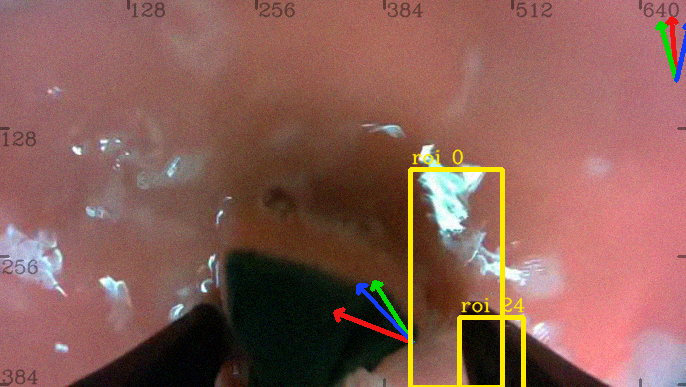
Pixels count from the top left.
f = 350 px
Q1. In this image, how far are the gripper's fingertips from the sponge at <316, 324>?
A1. approximately 1.4 cm

